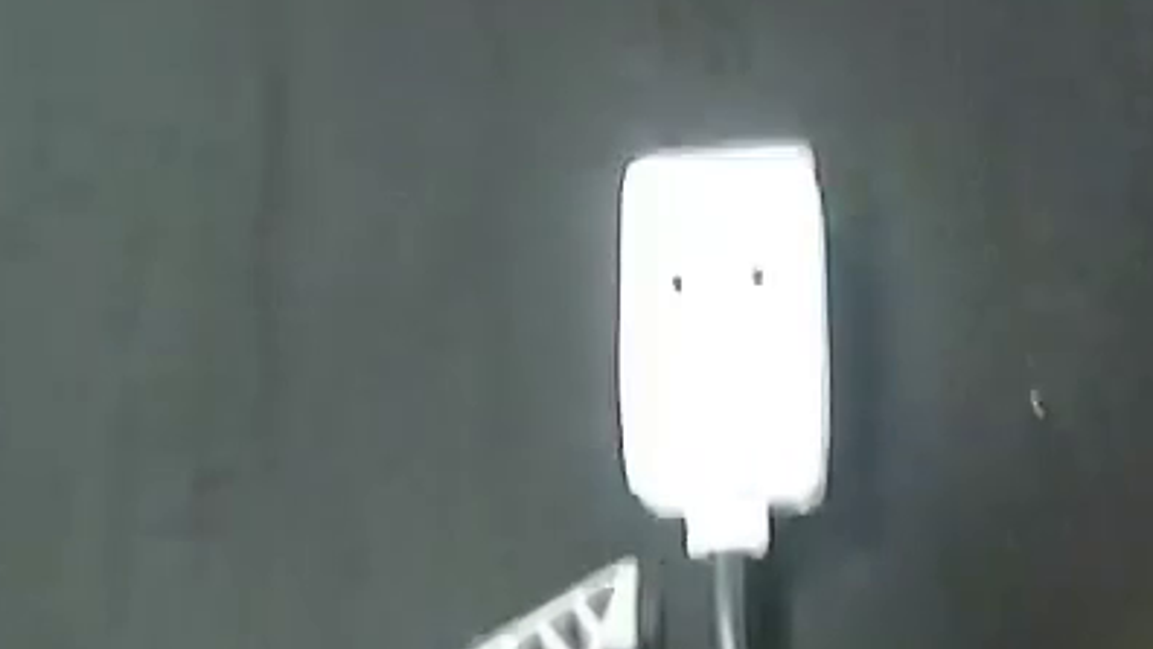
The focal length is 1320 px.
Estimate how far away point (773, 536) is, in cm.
19.5
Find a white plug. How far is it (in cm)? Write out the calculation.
Location: (723, 341)
Opposite edges: (723, 146), (723, 551)
Span in the image = 551 - 146 = 405 px
True span ~ 6.1 cm
Distance from the camera = focal length * true span / span in the image = 1320 * 6.1 / 405 = 19.9 cm
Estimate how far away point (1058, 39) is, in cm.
21.7
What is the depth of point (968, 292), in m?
0.204
